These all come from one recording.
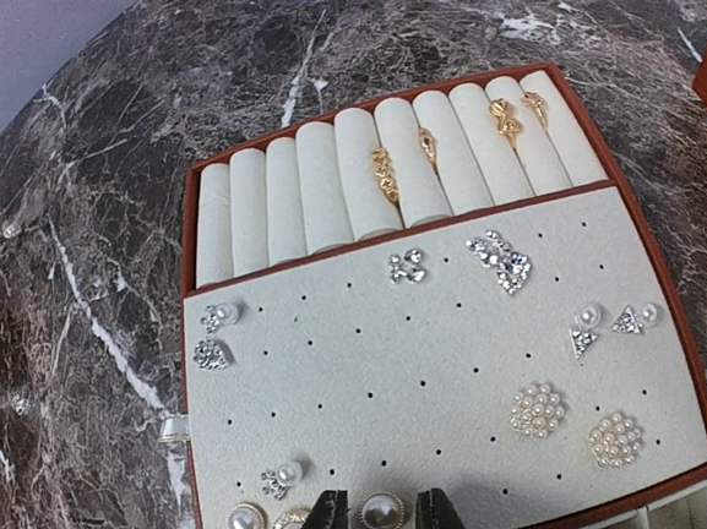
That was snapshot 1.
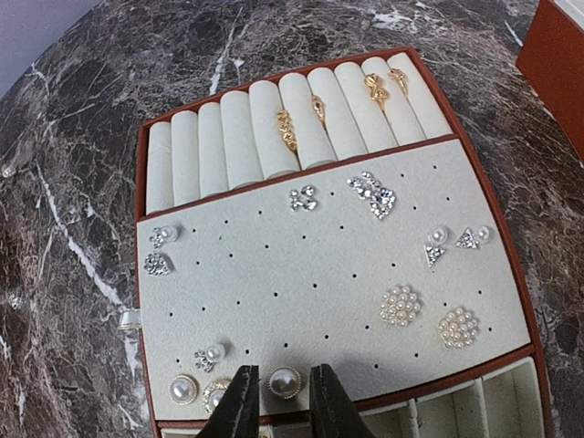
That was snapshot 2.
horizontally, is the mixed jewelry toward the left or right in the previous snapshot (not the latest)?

Right.

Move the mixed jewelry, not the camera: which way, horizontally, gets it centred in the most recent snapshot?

Left.

